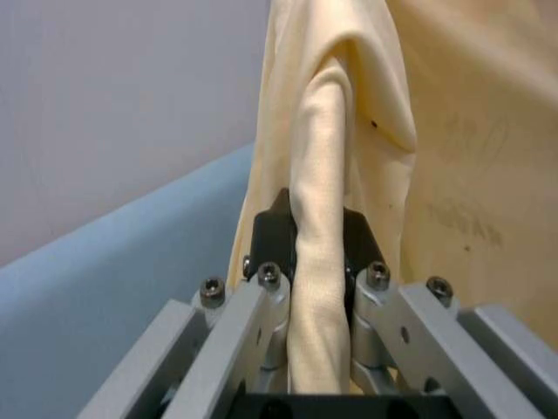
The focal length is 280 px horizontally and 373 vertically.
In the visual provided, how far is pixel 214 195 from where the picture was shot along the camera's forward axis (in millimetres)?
660

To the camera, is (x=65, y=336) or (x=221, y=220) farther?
(x=221, y=220)

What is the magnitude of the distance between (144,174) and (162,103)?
0.123 metres

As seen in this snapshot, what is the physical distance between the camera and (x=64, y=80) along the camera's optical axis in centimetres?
48.0

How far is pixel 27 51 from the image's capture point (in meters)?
0.437

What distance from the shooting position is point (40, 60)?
451 millimetres

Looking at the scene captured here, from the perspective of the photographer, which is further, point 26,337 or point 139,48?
point 139,48

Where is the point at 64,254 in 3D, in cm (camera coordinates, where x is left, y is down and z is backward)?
(35.0, 5.4, -46.1)

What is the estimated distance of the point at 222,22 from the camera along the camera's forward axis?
2.328 ft

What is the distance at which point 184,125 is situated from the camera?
0.666 m

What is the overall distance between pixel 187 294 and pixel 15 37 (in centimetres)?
42.7

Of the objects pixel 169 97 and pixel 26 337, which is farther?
pixel 169 97

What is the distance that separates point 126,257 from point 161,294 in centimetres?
8.9

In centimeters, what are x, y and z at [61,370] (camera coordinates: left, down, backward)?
(33.8, 18.9, -44.1)

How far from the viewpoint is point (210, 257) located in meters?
0.650

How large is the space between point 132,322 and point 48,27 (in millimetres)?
397

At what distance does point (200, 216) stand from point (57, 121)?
285mm

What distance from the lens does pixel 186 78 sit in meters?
0.652

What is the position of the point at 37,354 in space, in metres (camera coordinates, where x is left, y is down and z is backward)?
(0.356, 0.161, -0.417)

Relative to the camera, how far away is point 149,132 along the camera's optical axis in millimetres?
607

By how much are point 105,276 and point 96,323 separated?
0.197ft
